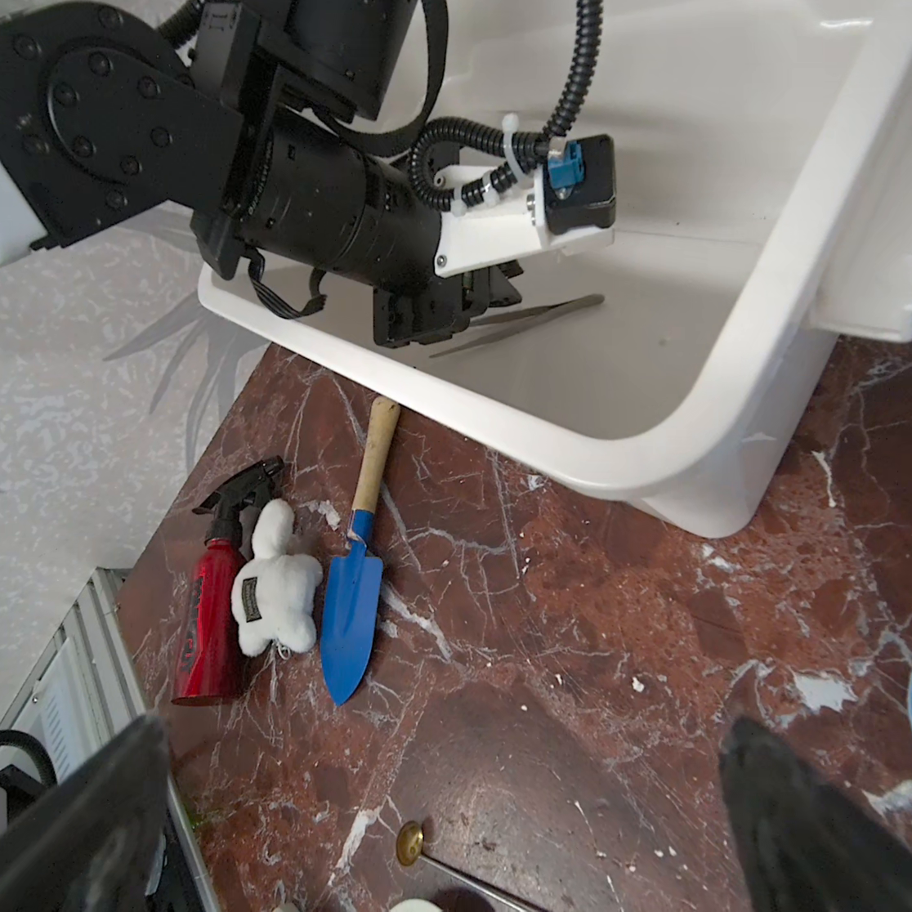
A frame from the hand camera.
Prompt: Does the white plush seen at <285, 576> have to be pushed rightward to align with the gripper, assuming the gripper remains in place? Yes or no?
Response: Yes

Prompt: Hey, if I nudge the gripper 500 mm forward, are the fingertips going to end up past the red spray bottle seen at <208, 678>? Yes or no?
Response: Yes

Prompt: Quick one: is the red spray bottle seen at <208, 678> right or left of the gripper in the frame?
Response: Left

